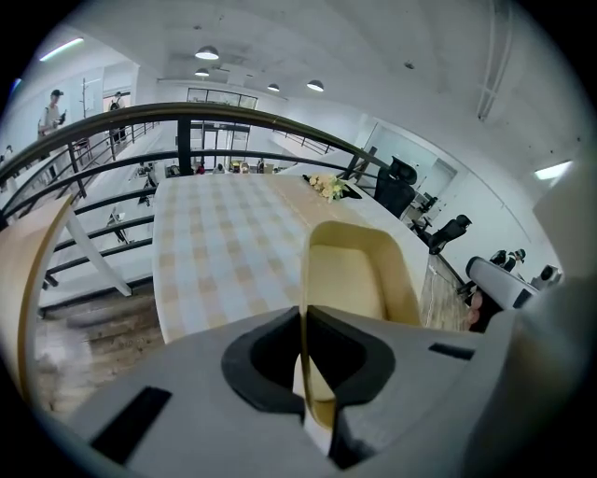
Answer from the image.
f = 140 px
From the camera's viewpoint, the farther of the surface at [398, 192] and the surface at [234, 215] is the surface at [398, 192].
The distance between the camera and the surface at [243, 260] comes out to 281 mm.
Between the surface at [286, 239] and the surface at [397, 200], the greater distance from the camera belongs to the surface at [397, 200].
